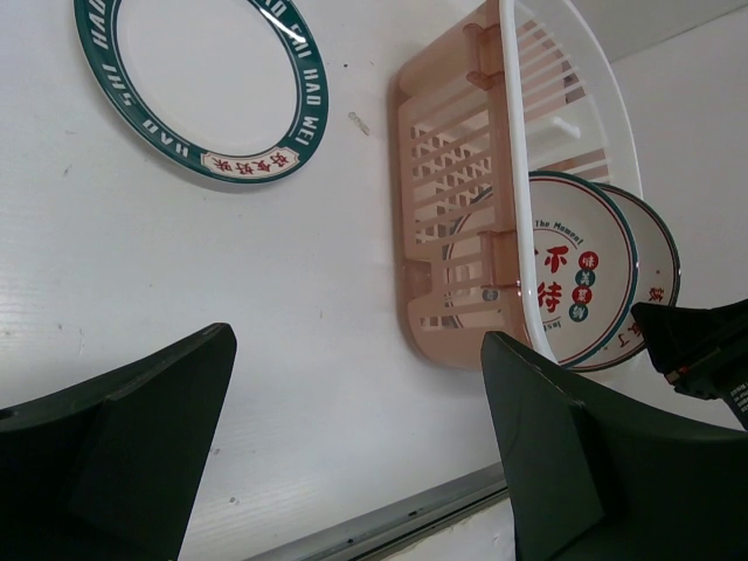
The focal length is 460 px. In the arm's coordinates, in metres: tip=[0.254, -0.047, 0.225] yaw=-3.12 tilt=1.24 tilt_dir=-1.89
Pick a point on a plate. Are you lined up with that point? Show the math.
Plate: at (219, 78)
Going straight down, the gripper lands at: (140, 358)
Error right in the picture: about 0.032 m
Error up in the picture: about 0.219 m
Picture right, in the arm's axes = (cos(yaw), sin(yaw)) = (cos(-3.12), sin(-3.12)) = (-1.000, -0.022)
Picture up, in the arm's axes = (-sin(yaw), cos(yaw)) = (0.022, -1.000)
Move = error right * picture right + error up * picture up = 0.032 * (-1.000, -0.022) + 0.219 * (0.022, -1.000) = (-0.027, -0.220) m
New position = tip + move = (0.254, -0.047) + (-0.027, -0.220) = (0.227, -0.267) m
Distance to move = sqrt((-0.027)^2 + (-0.220)^2) = 0.222 m
Lined up (within 0.02 m)? 0.222 >= 0.02, so no
